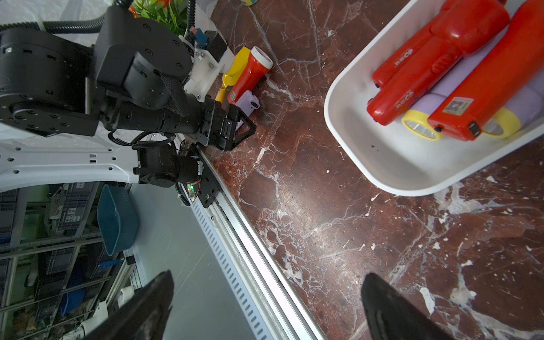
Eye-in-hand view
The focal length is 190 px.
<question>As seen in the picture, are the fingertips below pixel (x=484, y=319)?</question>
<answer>no</answer>
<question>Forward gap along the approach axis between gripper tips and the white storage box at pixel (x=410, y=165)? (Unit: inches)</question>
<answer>6.4 inches</answer>
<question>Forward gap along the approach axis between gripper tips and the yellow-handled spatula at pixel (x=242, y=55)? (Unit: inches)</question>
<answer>16.7 inches</answer>
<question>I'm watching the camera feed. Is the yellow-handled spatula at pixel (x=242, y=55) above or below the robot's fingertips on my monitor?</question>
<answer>above</answer>
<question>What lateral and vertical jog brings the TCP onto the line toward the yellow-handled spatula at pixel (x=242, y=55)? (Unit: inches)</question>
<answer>left: 2.1 inches; up: 4.4 inches</answer>
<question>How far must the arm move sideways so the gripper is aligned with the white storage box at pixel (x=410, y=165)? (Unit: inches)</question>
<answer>right: 7.3 inches</answer>
